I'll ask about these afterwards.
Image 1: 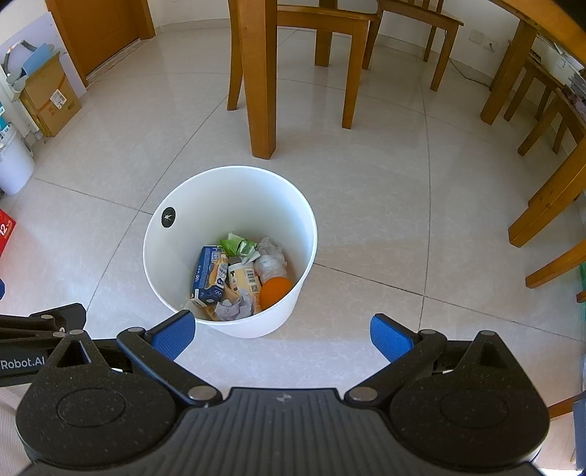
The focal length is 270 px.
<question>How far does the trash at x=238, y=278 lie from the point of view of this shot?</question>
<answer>45.6 centimeters</answer>
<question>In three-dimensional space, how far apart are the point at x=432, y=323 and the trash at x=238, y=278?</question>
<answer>42.1 centimeters</answer>
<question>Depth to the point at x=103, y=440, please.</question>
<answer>3.3 centimeters</answer>
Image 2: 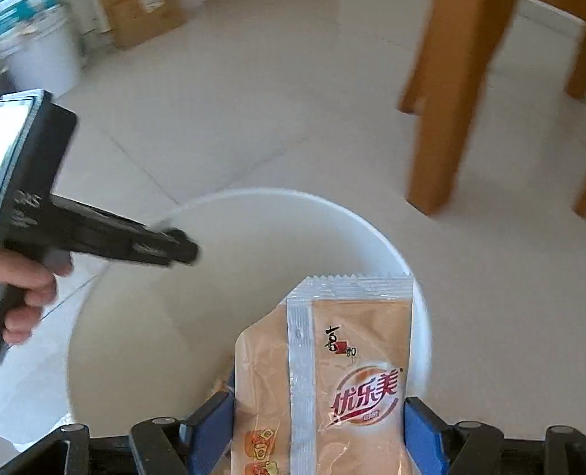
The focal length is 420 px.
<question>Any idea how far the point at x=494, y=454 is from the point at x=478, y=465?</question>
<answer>0.6 centimeters</answer>
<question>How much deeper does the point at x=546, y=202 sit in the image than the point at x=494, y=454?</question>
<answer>60.7 centimeters</answer>
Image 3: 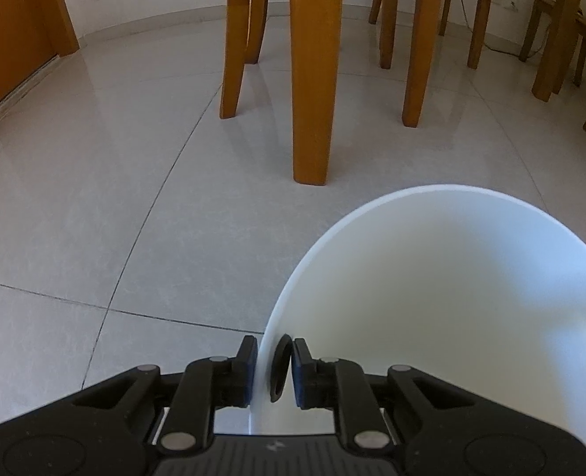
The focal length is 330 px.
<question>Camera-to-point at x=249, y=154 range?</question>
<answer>61.2 centimeters</answer>
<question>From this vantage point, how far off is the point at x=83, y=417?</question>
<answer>5.6 centimeters</answer>
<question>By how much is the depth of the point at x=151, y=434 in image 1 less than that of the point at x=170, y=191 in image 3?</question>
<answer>51.9 centimeters</answer>
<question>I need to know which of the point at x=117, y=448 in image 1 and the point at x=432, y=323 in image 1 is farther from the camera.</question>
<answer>the point at x=432, y=323 in image 1</answer>
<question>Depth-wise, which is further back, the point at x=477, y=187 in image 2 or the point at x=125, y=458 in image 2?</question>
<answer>the point at x=477, y=187 in image 2</answer>
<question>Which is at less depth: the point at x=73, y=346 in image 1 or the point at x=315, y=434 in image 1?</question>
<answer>the point at x=315, y=434 in image 1</answer>
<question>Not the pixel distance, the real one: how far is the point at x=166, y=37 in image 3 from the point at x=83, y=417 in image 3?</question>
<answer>155.2 centimeters</answer>
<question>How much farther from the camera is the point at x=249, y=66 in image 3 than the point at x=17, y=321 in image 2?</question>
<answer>68.4 centimeters</answer>
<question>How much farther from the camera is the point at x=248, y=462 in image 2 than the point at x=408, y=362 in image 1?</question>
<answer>3.8 centimeters</answer>
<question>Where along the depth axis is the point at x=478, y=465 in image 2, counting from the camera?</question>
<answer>6.5 centimeters</answer>
